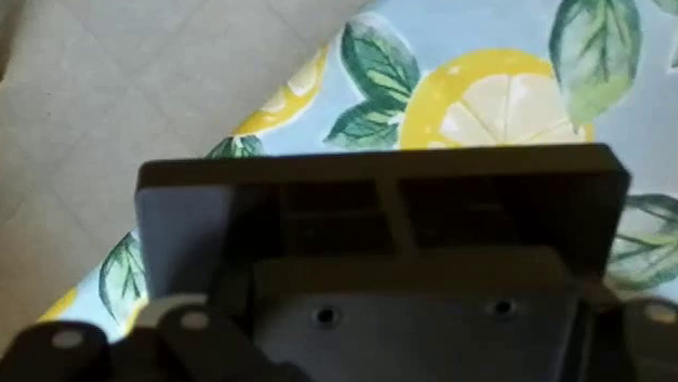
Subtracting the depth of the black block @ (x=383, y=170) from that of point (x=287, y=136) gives 19 cm.
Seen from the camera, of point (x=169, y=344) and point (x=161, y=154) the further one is point (x=161, y=154).
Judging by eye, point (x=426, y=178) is 16 cm from the camera.
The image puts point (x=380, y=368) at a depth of 14 cm.
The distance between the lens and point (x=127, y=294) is 37 cm.
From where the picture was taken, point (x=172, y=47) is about 120 cm away.
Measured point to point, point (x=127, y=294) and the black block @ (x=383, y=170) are 25 cm apart.
